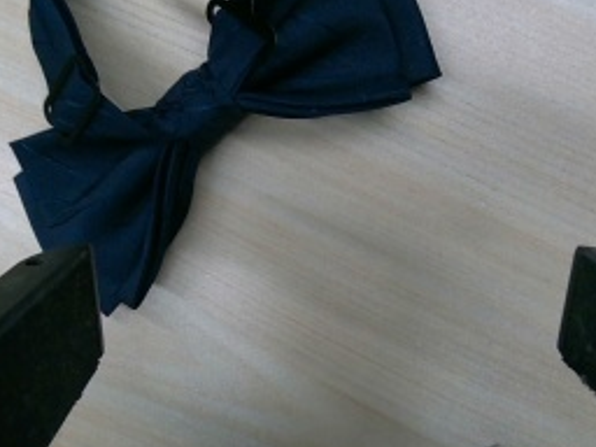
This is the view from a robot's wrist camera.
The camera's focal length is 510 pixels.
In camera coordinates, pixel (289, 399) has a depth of 0.155m.
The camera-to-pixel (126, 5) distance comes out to 0.146m.
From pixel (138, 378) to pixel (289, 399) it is 0.048m.
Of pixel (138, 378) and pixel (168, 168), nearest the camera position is pixel (168, 168).
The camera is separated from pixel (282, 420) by 0.155m.
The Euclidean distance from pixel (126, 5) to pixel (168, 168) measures 0.053m.
